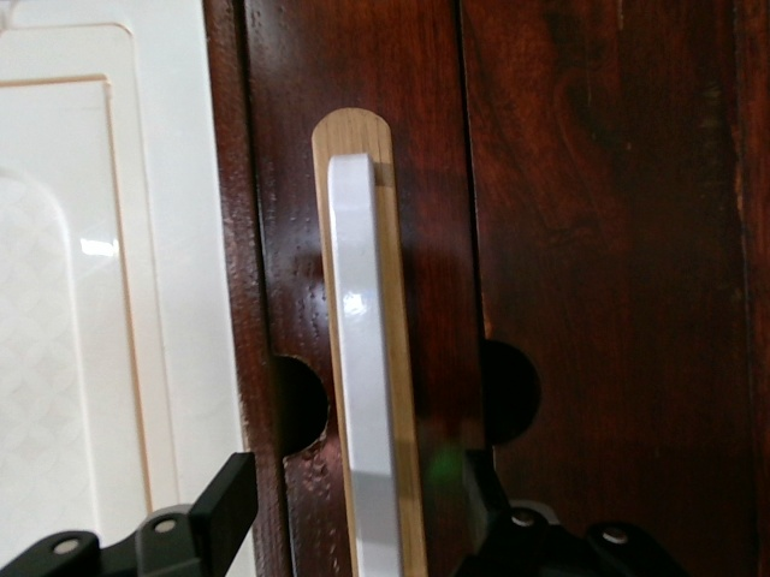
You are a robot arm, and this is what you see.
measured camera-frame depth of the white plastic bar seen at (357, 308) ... 14 centimeters
